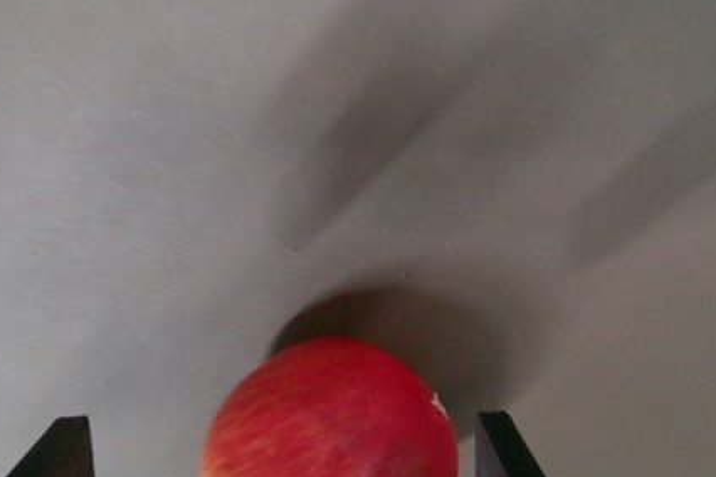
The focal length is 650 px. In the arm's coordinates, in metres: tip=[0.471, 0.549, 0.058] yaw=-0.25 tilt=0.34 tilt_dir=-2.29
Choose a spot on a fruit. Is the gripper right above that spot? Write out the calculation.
Fruit: at (328, 466)
Spot straight below the gripper: (289, 413)
Offset right in the picture: about 0.012 m
Offset up in the picture: about -0.006 m
Picture right, in the arm's axes = (cos(yaw), sin(yaw)) = (cos(-0.25), sin(-0.25)) = (0.969, -0.247)
Picture up, in the arm's axes = (-sin(yaw), cos(yaw)) = (0.247, 0.969)
Move = offset right * picture right + offset up * picture up = 0.012 * (0.969, -0.247) + (-0.006) * (0.247, 0.969) = (0.010, -0.009) m
Goal = tip + move = (0.471, 0.549) + (0.010, -0.009) = (0.481, 0.540) m
Distance to move = sqrt(0.010^2 + (-0.009)^2) = 0.013 m
Lined up (within 0.02 m)? 0.013 < 0.02, so yes
